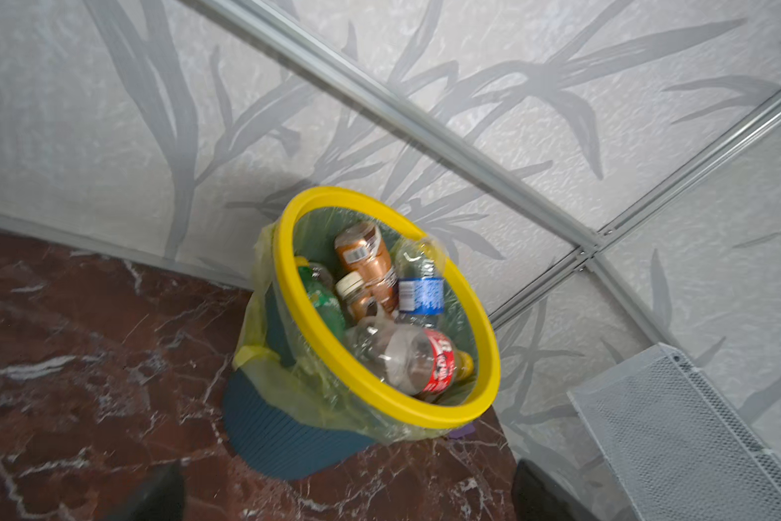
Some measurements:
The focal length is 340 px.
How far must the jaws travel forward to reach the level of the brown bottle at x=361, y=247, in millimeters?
320 mm
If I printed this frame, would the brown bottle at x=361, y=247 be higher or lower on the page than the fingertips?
higher
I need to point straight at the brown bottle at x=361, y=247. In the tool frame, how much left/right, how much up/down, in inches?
0.8 in right, then 1.9 in down
